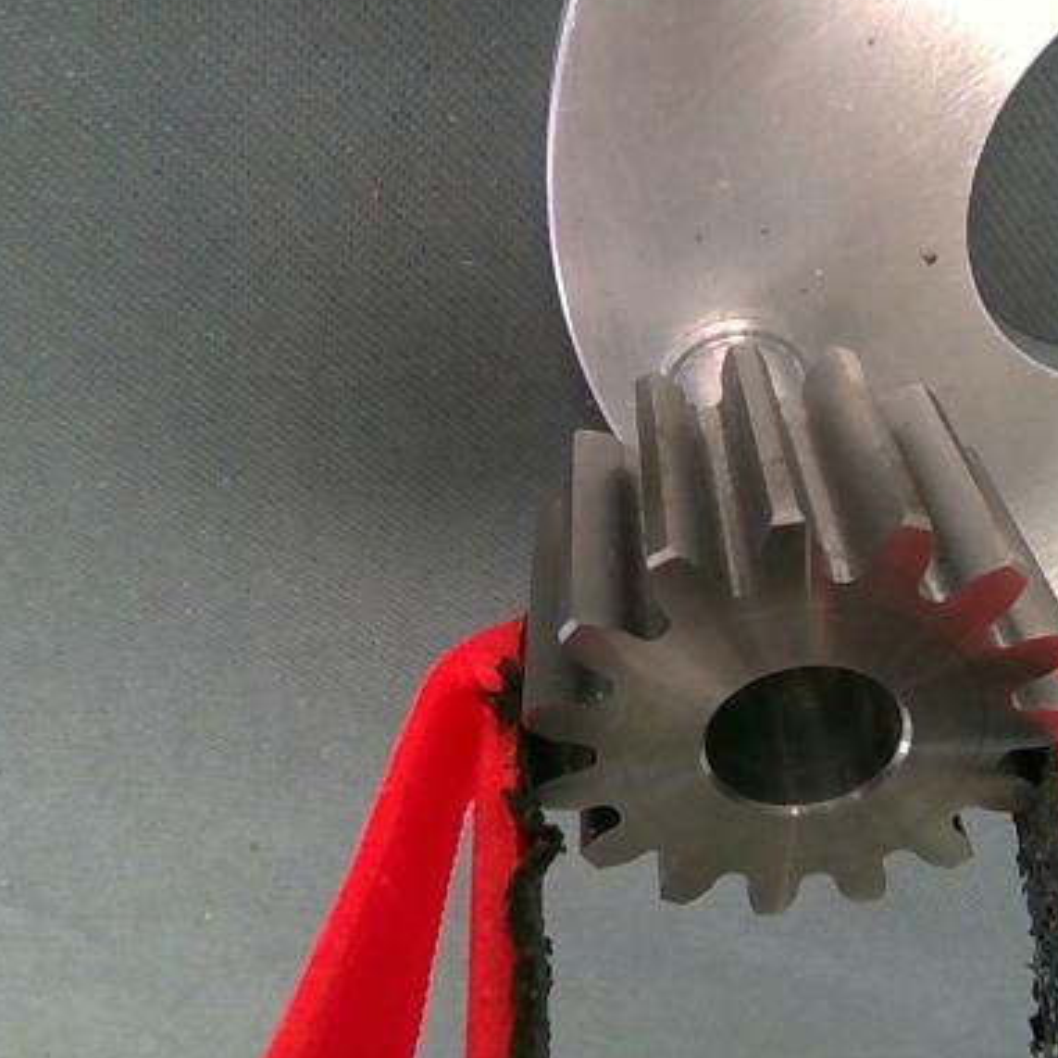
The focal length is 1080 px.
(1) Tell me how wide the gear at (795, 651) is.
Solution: around 38 mm
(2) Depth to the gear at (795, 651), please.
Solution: around 76 mm
